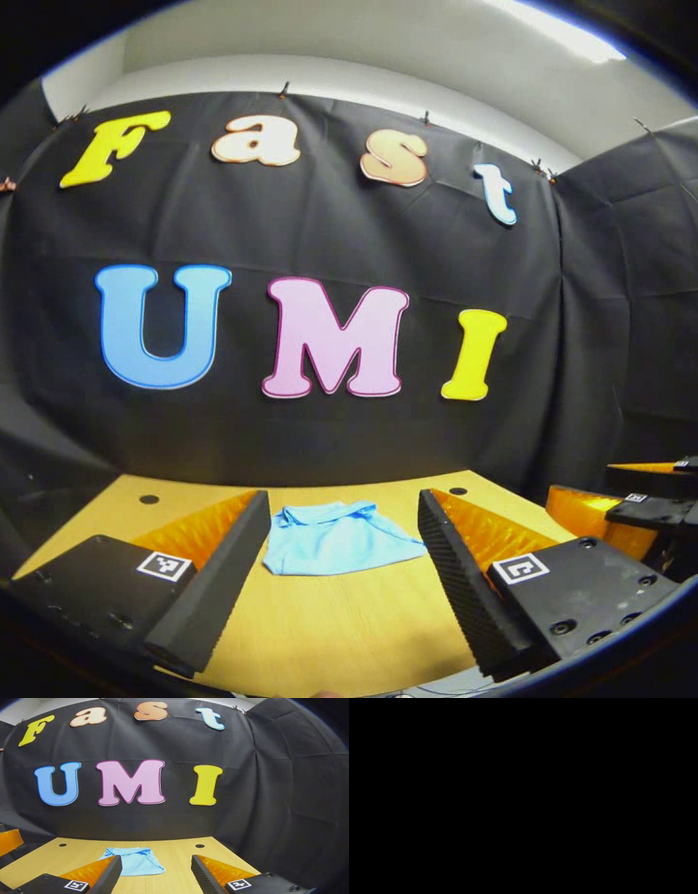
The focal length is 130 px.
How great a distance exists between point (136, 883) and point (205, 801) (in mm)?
638

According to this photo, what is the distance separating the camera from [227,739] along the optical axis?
2.444 feet

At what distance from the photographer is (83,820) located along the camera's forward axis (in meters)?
0.66

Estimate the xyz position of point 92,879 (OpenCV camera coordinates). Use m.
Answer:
(-0.062, 0.074, 0.067)

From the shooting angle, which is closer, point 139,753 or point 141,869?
point 141,869

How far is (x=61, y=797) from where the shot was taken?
1.906 feet

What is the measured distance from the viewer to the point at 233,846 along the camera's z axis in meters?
0.88

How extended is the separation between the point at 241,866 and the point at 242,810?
472 mm

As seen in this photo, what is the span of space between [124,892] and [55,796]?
0.74 metres

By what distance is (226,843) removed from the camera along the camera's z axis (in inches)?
34.87

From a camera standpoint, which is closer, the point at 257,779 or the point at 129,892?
the point at 129,892

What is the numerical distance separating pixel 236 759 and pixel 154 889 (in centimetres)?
94.0

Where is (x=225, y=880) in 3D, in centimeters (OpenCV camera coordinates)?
(4.6, 7.4, 7.8)

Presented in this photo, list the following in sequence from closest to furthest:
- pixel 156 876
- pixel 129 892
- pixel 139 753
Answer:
pixel 129 892 → pixel 156 876 → pixel 139 753

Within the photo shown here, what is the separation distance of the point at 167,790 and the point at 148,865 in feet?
1.50

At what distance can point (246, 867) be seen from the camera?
46.1 centimetres

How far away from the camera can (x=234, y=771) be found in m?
0.81

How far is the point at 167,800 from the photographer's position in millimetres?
753

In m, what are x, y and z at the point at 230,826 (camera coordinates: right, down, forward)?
(0.417, 0.237, 0.869)

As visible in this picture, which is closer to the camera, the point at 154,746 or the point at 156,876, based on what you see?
the point at 156,876

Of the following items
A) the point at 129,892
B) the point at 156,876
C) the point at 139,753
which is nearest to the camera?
the point at 129,892

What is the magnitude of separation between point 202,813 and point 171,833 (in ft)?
0.81

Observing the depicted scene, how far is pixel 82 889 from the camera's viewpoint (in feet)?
0.15
